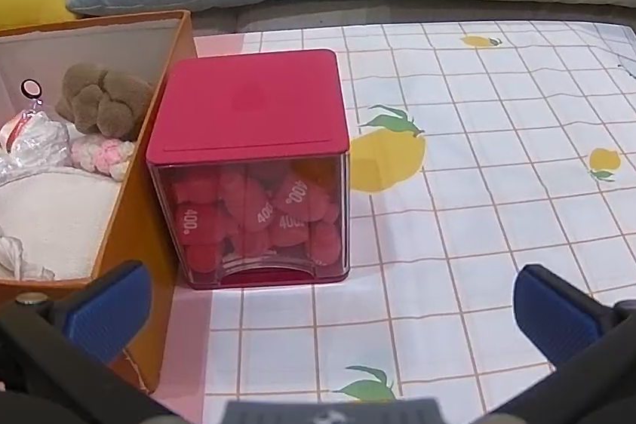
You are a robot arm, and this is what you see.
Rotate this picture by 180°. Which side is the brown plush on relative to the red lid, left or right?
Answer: right
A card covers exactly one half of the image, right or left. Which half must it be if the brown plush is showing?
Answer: right
